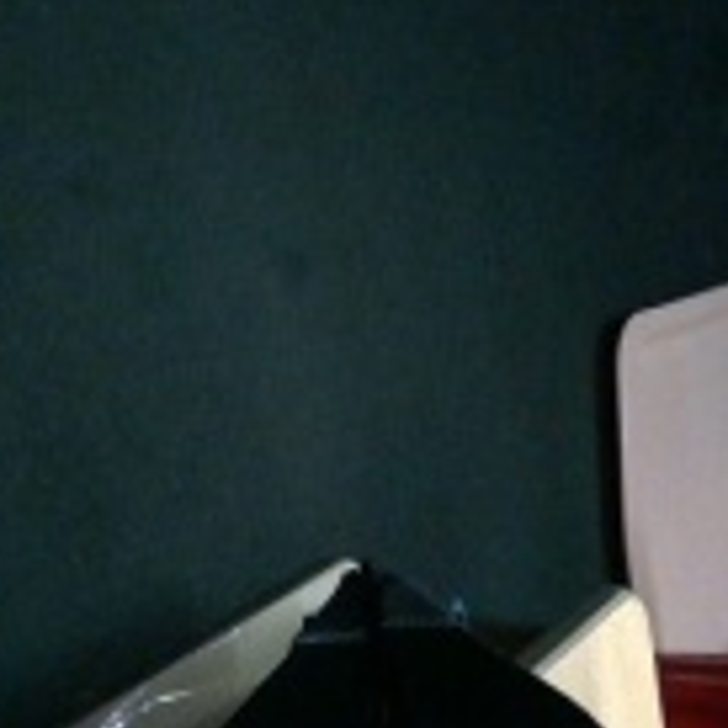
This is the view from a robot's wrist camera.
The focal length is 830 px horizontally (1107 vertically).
Between the spot at (385,486) and the spot at (61,650), what's the distance?
[A] 16.2 centimeters
[B] 4.9 centimeters
[C] 7.3 centimeters
[D] 10.9 centimeters

[D] 10.9 centimeters

What's the distance to the spot at (720,613) from the camera position?
[A] 19.0 centimeters
[B] 38.7 centimeters
[C] 159.6 centimeters
[D] 78.6 centimeters

[B] 38.7 centimeters

Which lies at a shorter distance from the camera: the spot at (693,672) or the spot at (640,374)?
[A] the spot at (640,374)
[B] the spot at (693,672)

[B] the spot at (693,672)

